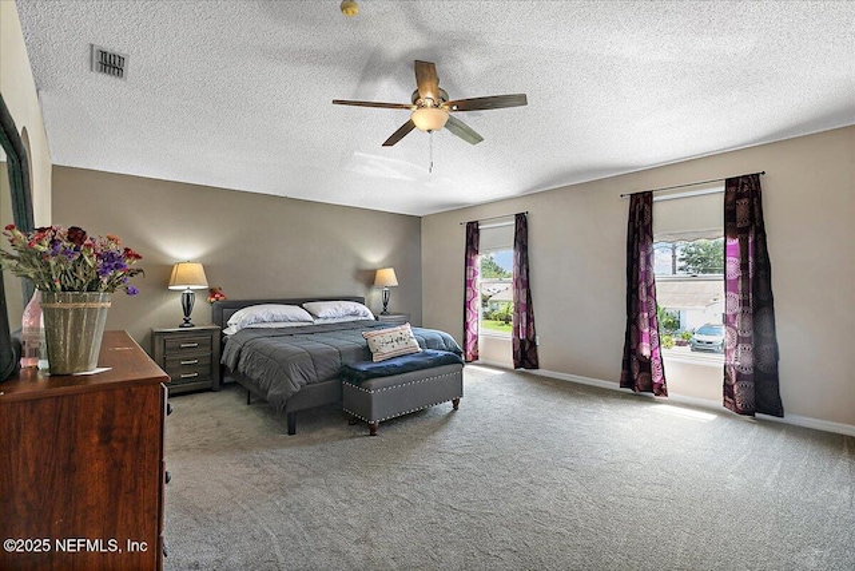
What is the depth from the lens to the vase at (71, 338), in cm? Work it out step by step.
Opposite edges: (71, 291), (71, 375)
Real size parallel to the image plane ≈ 25.4 cm
Apparent size = 375 - 291 = 84 px
Focal length ≈ 400 px
Depth = focal length × real size / apparent size = 400 × 25.4 / 84 = 121.0 cm
